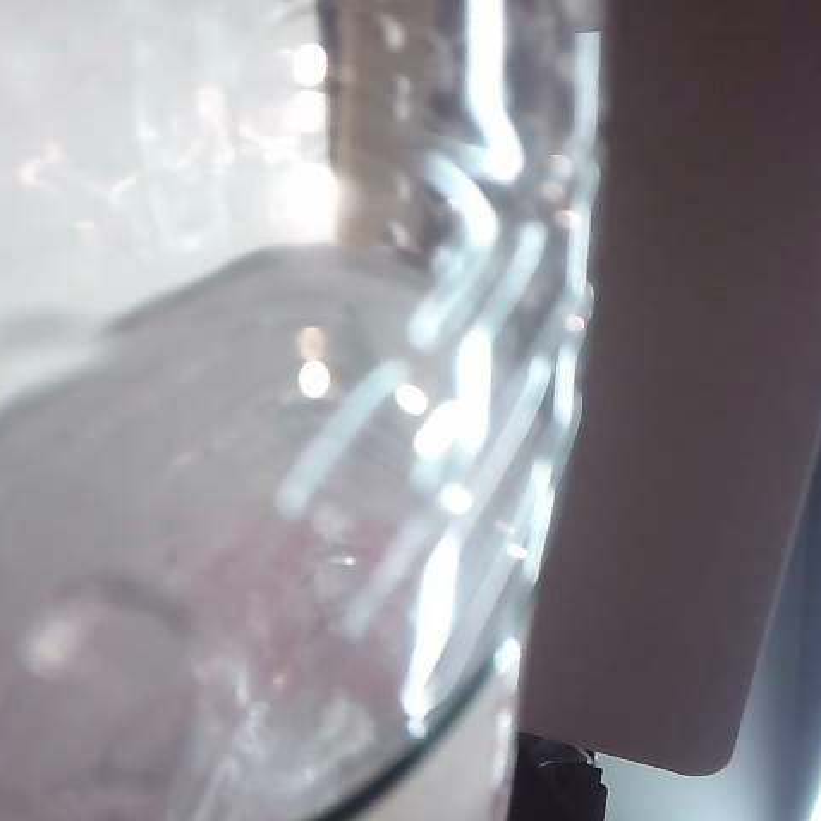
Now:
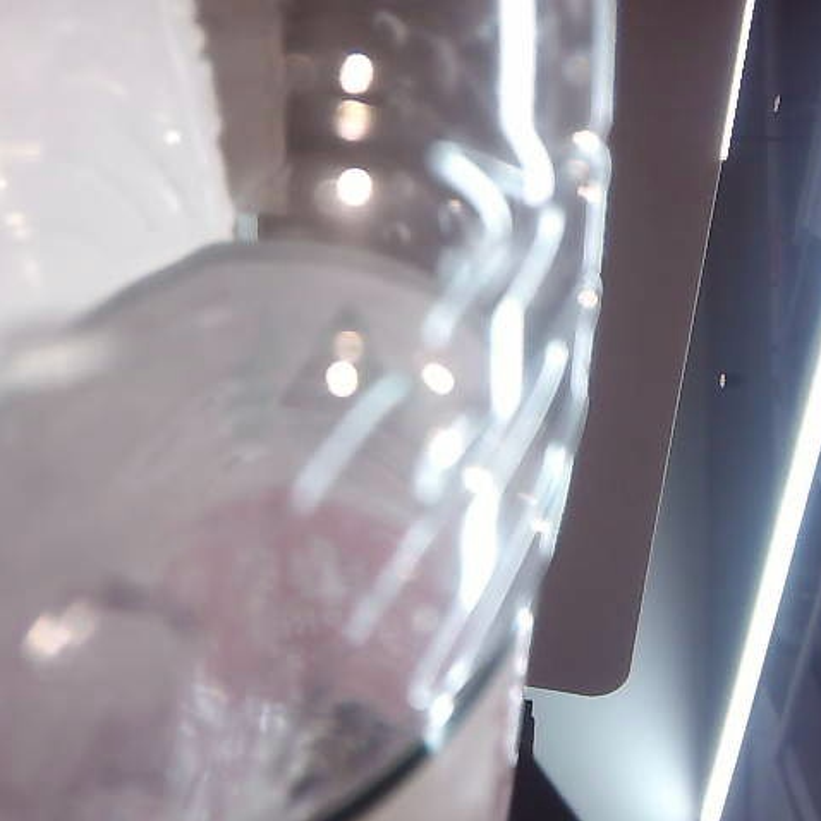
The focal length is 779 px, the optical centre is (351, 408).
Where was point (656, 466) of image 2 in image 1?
[777, 544]
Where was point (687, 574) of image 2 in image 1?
[781, 653]
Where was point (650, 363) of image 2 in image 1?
[778, 437]
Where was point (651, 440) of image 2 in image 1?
[774, 517]
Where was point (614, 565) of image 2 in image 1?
[723, 643]
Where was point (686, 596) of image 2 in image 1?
[778, 677]
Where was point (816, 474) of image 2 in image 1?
out of view
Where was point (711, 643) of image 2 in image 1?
[803, 729]
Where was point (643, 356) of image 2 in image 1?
[771, 430]
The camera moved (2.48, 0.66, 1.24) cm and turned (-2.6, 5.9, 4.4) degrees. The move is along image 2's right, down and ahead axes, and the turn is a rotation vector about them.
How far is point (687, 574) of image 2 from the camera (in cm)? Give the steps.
Same point in image 1: (781, 653)
Lens distortion: small
Corrected for the turn = (781, 653) rotated by (2.6, -5.9, -4.4) degrees = (692, 575)
Parallax in x = 692 - 687 = 5 px, too small to triangulate
Estimated depth ~ 329.4 cm
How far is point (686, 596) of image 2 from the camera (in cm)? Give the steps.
Same point in image 1: (778, 677)
Lens distortion: small
Corrected for the turn = (778, 677) rotated by (2.6, -5.9, -4.4) degrees = (691, 598)
Parallax in x = 691 - 686 = 5 px, too small to triangulate
Estimated depth ~ 325.9 cm
